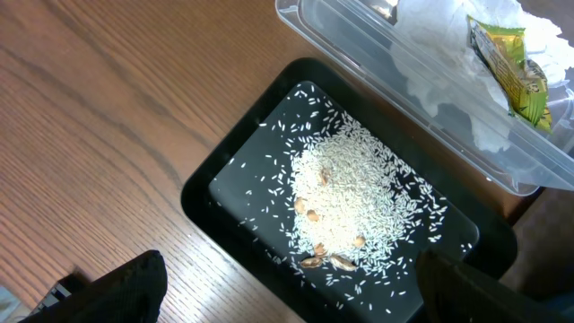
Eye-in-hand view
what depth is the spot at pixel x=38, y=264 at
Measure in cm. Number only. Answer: 31.1
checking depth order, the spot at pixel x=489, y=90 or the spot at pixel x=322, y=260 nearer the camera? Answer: spot at pixel x=489, y=90
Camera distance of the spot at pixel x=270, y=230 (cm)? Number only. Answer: 30.1
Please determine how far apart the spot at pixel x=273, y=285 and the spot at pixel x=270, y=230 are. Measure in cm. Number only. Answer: 5.4
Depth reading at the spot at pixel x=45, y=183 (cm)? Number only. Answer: 31.2
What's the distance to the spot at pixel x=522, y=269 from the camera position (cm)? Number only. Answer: 29.6
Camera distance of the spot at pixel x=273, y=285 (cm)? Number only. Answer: 28.5
